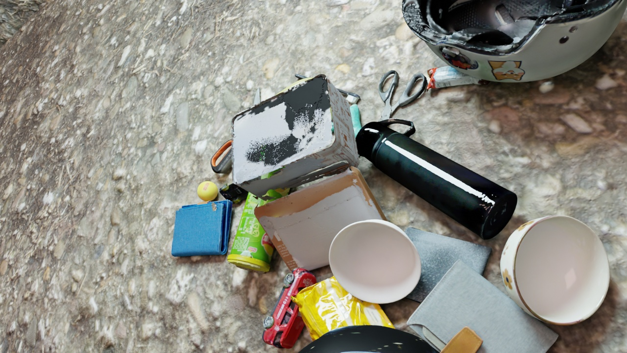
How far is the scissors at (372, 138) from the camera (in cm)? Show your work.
Opposite edges: (398, 73), (362, 156)
Actual span across the view: about 15.2 cm
Apparent span = sqrt((398 - 362)^2 + (156 - 73)^2) = 90 px
Focal length: about 450 px
Distance = focal length * actual span / apparent span = 450 * 15.2 / 90 = 76.0 cm
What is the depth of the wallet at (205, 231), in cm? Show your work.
Opposite edges: (173, 228), (230, 228)
Actual span across the view: about 10.8 cm
Apparent span = 230 - 173 = 57 px
Distance = focal length * actual span / apparent span = 450 * 10.8 / 57 = 85.3 cm
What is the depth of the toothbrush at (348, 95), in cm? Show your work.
Opposite edges: (298, 73), (358, 102)
Actual span across the view: about 12.7 cm
Apparent span = sqrt((358 - 298)^2 + (102 - 73)^2) = 67 px
Distance = focal length * actual span / apparent span = 450 * 12.7 / 67 = 85.3 cm
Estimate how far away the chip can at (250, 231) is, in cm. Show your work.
Opposite edges: (269, 190), (248, 270)
Actual span across the view: about 14.1 cm
Apparent span = sqrt((269 - 248)^2 + (270 - 190)^2) = 83 px
Distance = focal length * actual span / apparent span = 450 * 14.1 / 83 = 76.4 cm
